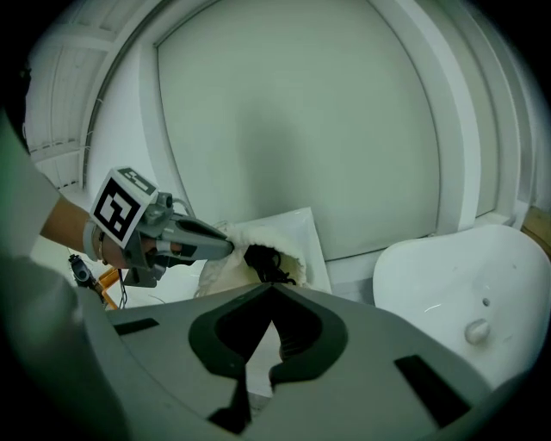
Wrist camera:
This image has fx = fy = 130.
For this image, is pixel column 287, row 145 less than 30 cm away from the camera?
Nope.
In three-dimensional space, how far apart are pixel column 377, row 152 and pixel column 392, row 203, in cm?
28.5
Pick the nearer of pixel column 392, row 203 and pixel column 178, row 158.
pixel column 392, row 203
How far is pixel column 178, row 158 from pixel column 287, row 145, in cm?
70.0
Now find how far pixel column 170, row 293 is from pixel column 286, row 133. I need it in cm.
96.9
